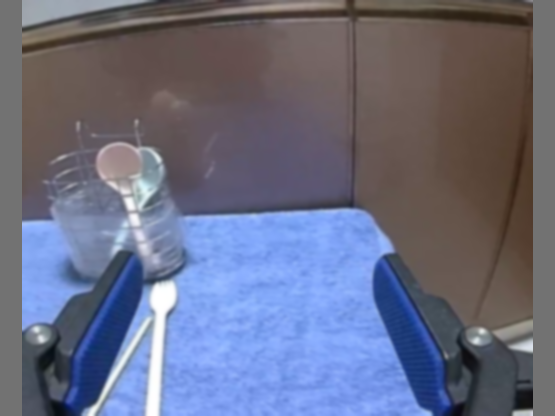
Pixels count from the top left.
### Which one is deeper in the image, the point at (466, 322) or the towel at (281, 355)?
The point at (466, 322)

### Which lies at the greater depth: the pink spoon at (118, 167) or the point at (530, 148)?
The point at (530, 148)

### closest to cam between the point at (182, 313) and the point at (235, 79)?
The point at (182, 313)

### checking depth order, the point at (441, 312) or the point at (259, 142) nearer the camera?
The point at (441, 312)

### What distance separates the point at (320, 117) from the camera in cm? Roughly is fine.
48 centimeters

